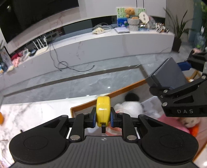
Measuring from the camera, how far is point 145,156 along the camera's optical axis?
0.134 feet

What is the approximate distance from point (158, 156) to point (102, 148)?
0.115ft

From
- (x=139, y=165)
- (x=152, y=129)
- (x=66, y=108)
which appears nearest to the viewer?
(x=139, y=165)

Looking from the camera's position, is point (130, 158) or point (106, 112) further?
point (106, 112)

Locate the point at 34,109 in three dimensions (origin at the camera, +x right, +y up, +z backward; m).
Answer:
(-0.249, -0.077, -0.275)

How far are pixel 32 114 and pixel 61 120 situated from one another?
28.0 cm

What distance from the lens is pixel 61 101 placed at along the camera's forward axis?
283 millimetres

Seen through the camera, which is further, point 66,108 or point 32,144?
point 66,108

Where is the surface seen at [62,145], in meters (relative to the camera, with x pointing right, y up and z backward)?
(-0.026, -0.037, -0.050)

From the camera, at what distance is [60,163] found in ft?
0.12

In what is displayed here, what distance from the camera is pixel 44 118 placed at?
0.25m

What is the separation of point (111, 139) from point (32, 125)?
1.016ft

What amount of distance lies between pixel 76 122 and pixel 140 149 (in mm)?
59

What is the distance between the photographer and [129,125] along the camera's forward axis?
7.7 centimetres

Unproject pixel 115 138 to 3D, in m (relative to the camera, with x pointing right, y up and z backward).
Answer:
(0.008, -0.036, -0.062)

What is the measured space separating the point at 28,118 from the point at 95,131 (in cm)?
25.0

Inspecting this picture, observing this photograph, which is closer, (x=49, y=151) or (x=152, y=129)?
(x=49, y=151)

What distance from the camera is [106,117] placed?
0.378ft

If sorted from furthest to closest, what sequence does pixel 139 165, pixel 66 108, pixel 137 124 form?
pixel 66 108 > pixel 137 124 > pixel 139 165

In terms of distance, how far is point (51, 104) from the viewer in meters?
0.28

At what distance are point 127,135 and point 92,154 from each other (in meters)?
0.03

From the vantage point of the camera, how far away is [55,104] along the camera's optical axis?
0.28 metres

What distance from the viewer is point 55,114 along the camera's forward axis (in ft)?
0.84
